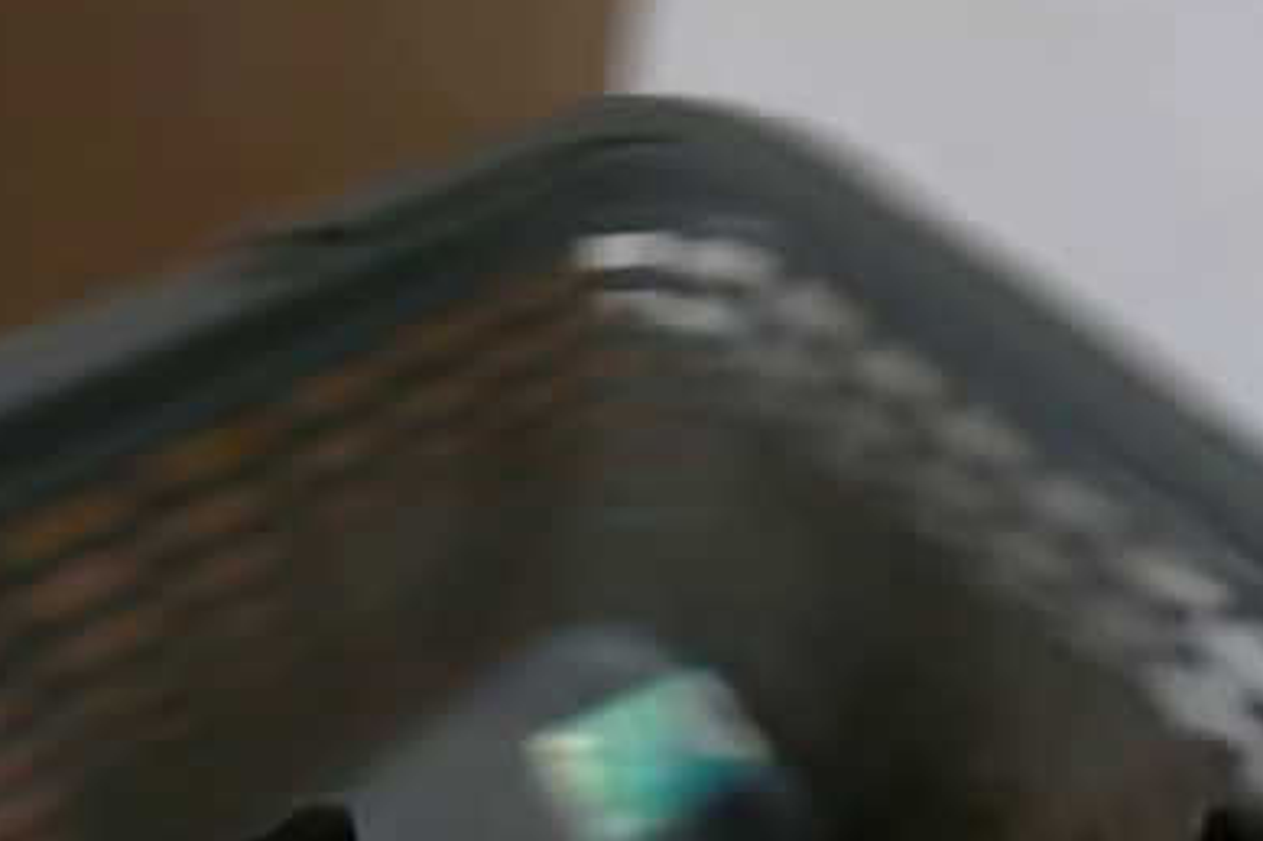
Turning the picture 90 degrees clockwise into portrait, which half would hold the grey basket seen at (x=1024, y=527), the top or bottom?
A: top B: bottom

B

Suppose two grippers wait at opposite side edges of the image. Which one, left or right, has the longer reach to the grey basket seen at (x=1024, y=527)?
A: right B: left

B

